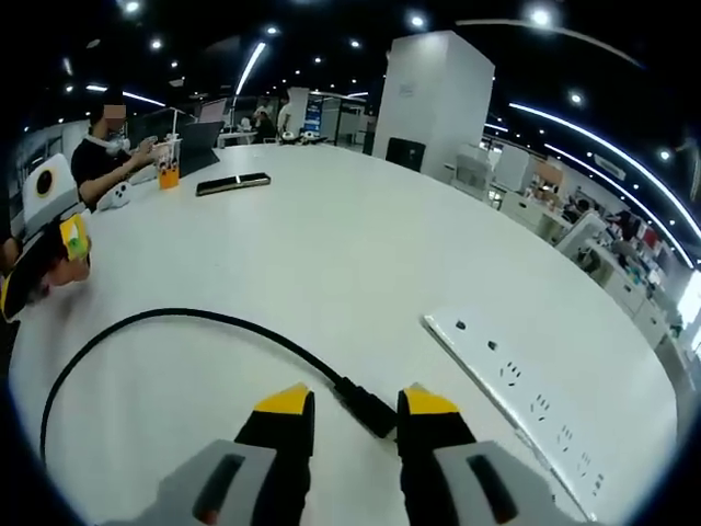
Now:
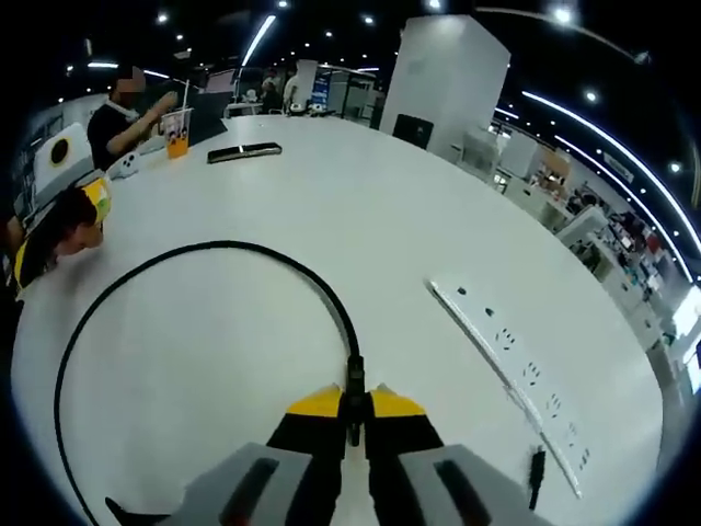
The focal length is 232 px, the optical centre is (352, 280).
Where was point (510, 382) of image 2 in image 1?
[517, 421]
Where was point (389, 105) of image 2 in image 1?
[380, 129]
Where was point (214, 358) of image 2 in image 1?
[196, 410]
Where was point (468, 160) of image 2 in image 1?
[461, 179]
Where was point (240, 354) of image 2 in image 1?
[222, 406]
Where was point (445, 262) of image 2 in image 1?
[442, 294]
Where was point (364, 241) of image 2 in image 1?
[354, 278]
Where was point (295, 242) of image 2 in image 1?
[280, 283]
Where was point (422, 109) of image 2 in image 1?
[413, 130]
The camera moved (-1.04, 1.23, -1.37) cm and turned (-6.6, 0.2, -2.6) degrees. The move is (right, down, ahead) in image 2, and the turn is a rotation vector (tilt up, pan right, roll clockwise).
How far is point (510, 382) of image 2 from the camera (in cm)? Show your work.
In image 1: (517, 421)
Lens distortion: too large to triangulate
Depth by eye ~ 13.8 cm
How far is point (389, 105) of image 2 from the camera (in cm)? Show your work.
In image 1: (380, 129)
Lens distortion: too large to triangulate
Depth by eye ~ 232.9 cm
